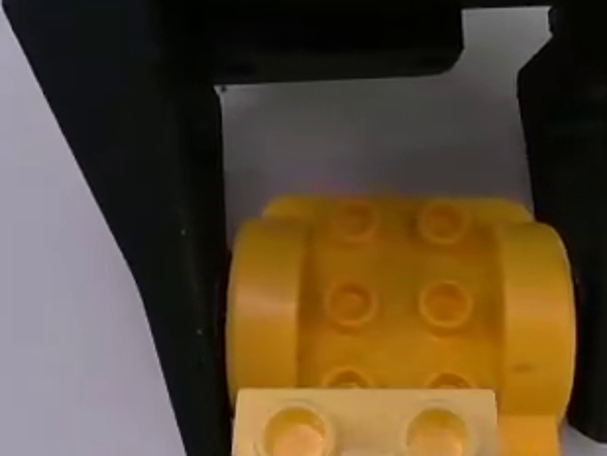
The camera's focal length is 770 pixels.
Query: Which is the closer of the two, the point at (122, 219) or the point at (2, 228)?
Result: The point at (122, 219)
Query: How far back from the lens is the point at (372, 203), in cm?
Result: 13.0cm
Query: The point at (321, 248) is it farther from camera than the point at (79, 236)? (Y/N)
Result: N
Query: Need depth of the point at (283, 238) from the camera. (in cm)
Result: 12.2cm
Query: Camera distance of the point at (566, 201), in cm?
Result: 13.1cm
